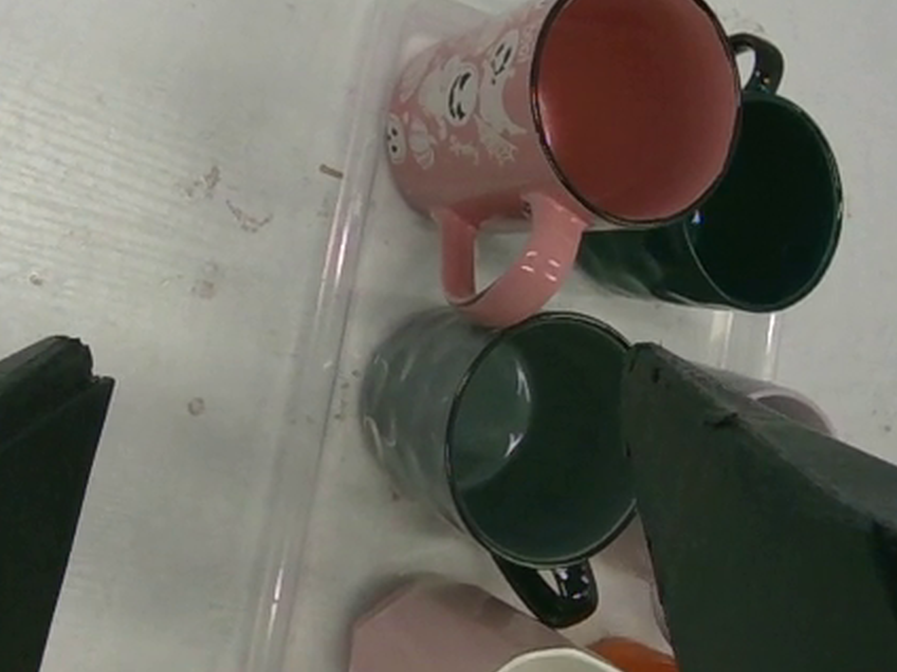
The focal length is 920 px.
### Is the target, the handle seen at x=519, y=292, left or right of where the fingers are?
Right

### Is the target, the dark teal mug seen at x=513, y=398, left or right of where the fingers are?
Right

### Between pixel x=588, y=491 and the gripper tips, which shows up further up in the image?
The gripper tips

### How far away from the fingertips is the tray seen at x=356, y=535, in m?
0.257 meters

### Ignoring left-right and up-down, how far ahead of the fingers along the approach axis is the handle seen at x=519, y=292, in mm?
98 millimeters

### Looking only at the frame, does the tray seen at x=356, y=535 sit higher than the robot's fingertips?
No

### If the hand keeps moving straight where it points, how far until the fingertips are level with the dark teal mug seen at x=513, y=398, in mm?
125 millimeters

